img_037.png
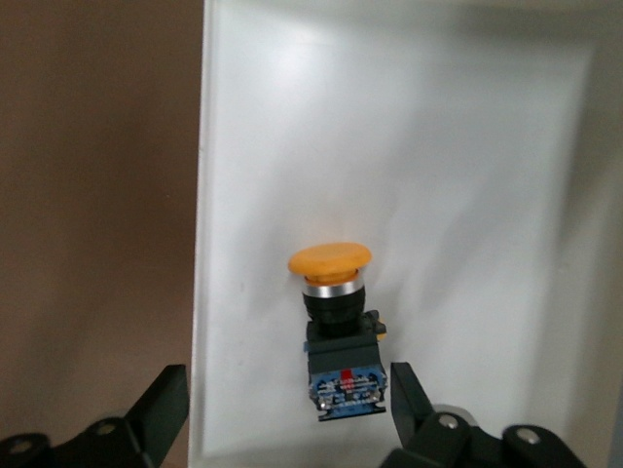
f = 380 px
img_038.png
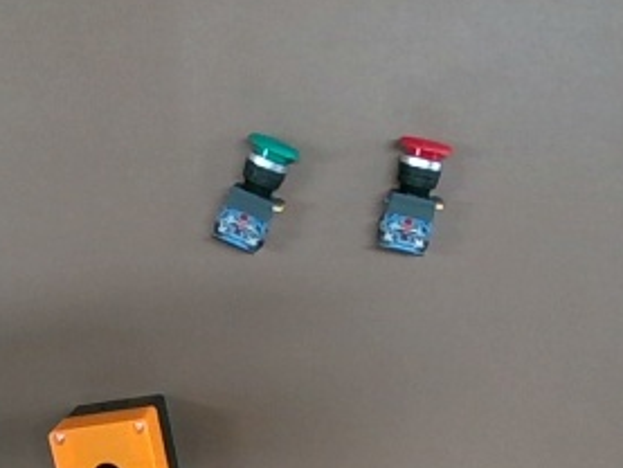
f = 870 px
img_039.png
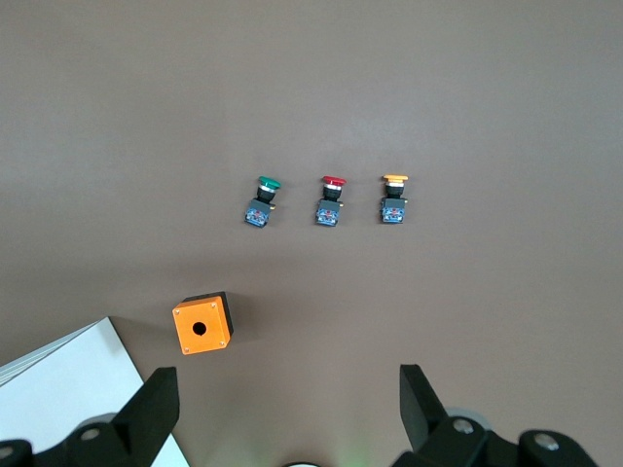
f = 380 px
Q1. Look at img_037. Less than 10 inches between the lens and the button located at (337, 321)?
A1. Yes.

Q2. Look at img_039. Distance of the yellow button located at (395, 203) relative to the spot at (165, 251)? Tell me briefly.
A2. ~15.7 inches

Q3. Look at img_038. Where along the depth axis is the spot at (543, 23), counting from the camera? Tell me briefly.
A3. About 24.4 inches.

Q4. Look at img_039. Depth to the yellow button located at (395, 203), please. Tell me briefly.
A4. Approximately 24.1 inches.

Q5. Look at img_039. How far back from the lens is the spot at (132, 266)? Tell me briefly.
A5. Roughly 25.6 inches from the viewpoint.

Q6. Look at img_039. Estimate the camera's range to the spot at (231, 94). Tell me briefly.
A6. That's 24.1 inches.

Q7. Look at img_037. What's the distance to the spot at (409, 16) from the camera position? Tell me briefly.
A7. 7.7 inches or so.

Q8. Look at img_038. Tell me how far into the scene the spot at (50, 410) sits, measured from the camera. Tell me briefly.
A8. Depth: 26.2 inches.

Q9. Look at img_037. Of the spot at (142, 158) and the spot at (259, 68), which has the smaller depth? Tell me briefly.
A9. It's the spot at (259, 68).

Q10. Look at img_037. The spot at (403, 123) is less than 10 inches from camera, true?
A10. Yes.

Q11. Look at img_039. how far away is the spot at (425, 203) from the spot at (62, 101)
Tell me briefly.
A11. Just about 24.5 inches.

